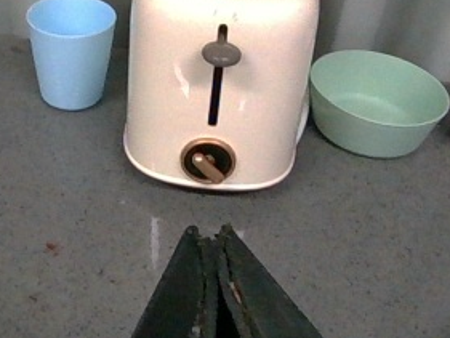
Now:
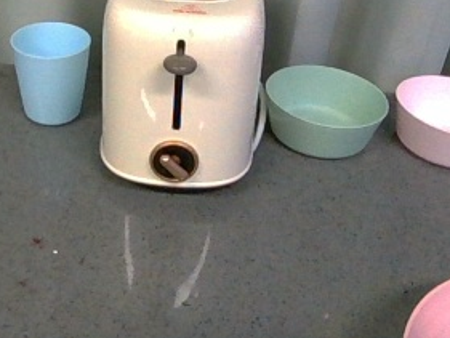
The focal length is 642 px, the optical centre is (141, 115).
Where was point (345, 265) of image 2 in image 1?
[400, 286]
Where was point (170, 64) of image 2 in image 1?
[210, 54]
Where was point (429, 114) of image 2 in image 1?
out of view
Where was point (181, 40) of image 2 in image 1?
[223, 25]
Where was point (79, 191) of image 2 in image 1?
[99, 188]
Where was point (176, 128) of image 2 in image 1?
[213, 125]
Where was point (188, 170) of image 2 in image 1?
[223, 171]
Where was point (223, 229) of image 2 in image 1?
[260, 239]
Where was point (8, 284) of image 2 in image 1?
[18, 298]
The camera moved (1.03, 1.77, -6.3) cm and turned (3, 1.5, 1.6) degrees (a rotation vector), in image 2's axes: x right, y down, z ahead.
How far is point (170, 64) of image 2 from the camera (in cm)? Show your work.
Same point in image 1: (210, 54)
Lens distortion: small
Corrected for the turn = (210, 54) rotated by (-3, -1.5, -1.6) degrees = (192, 86)
Parallax in x = 192 - 170 = 22 px
Pixels from centre = 192 - 141 = 51 px
Depth = (focal length × move right - pixels from centre × move ahead) / parallax = (642 × 1.03 - 51 × (-6.3)) / 22 = (661.26 - (-321.3)) / 22 = 982.56 / 22 = 44.7 cm
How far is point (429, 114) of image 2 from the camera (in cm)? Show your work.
Same point in image 1: out of view, so can't triangulate
Depth by eye ≈ 66.9 cm
